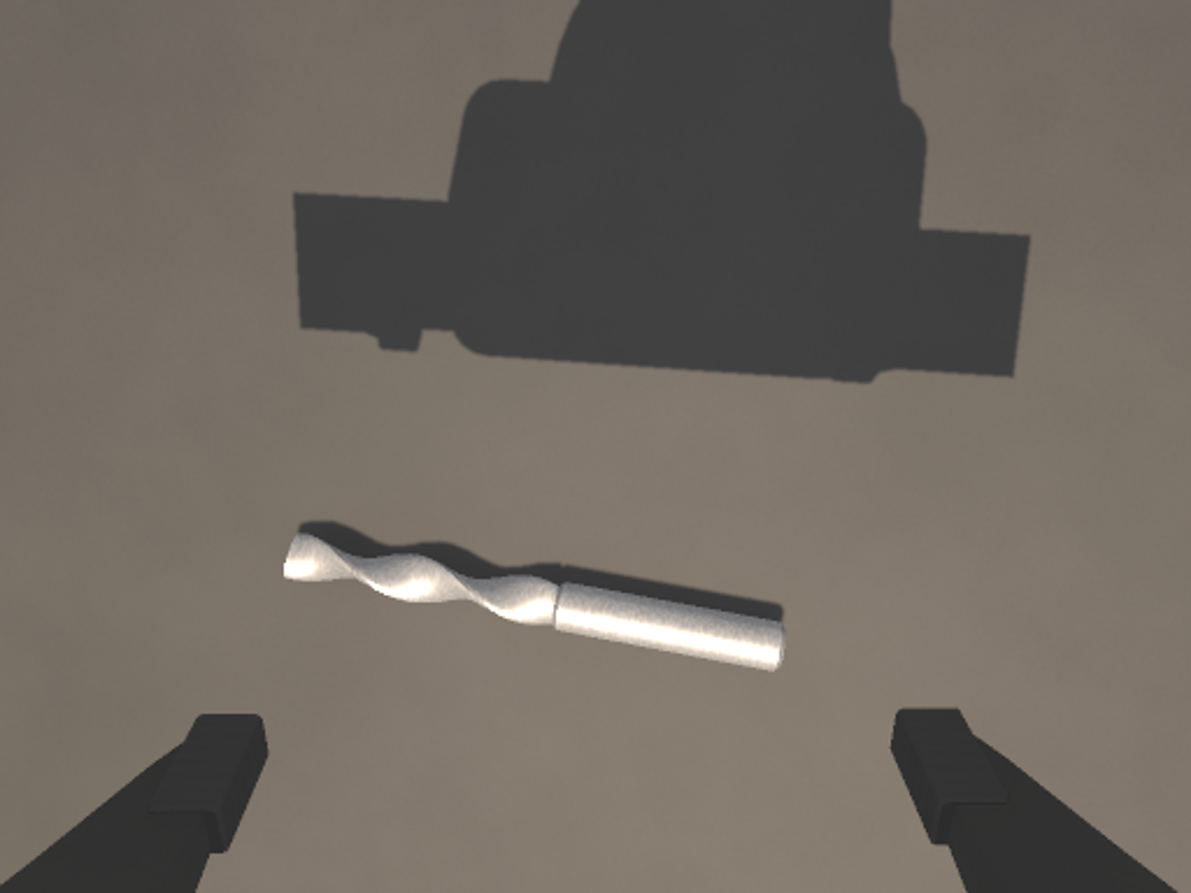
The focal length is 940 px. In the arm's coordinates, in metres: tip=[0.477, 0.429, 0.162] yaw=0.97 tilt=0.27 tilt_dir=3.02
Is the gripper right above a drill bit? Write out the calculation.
Drill bit: pixel (552, 605)
Going straight down, the gripper lands at: (632, 538)
Offset right in the picture ≈ -0.017 m
Offset up in the picture ≈ -0.014 m
Picture right, in the arm's axes = (cos(yaw), sin(yaw)) = (cos(0.97), sin(0.97)) = (0.565, 0.825)
Picture up, in the arm's axes = (-sin(yaw), cos(yaw)) = (-0.825, 0.565)
Move = offset right · picture right + offset up · picture up = -0.017 · (0.565, 0.825) + (-0.014) · (-0.825, 0.565) = (0.002, -0.022) m
Goal = tip + move = (0.477, 0.429) + (0.002, -0.022) = (0.479, 0.407) m
Length of the move = √(0.002² + (-0.022)²) = 0.022 m
Lined up (within 0.02 m)? 0.022 ≥ 0.02, so no
